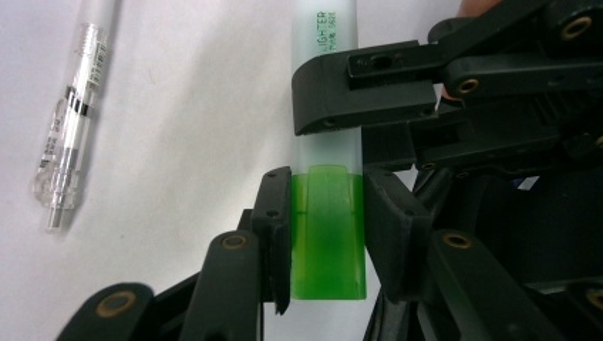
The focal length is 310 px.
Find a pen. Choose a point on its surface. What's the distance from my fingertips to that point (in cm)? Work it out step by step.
Where the fingertips would meet: pixel (329, 188), depth ≈ 11.2 cm
Pen: pixel (59, 168), depth ≈ 13.7 cm
Ahead = object depth - fingertip depth = 13.7 - 11.2 = 2.5 cm
Right of the fingertips ≈ -11.9 cm
Down from the fingertips ≈ -0.7 cm
Straight-line distance = √(ahead² + right² + down²) = √(2.5² + (-11.9)² + (-0.7)²) = 12.2 cm
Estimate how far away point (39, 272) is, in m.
0.14
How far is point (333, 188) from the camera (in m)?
0.08
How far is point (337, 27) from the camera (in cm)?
9.3
